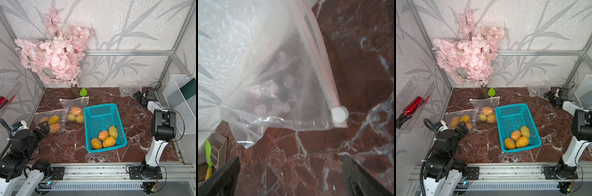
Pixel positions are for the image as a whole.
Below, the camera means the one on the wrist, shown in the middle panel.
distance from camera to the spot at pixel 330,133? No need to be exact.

It's about 0.17 m away.

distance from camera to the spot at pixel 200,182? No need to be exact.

It's about 0.48 m away.

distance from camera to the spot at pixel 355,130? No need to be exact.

It's about 0.16 m away.

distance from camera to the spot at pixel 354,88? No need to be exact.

It's about 0.16 m away.

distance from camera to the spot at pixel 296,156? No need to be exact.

It's about 0.20 m away.

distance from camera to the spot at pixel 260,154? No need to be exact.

It's about 0.26 m away.

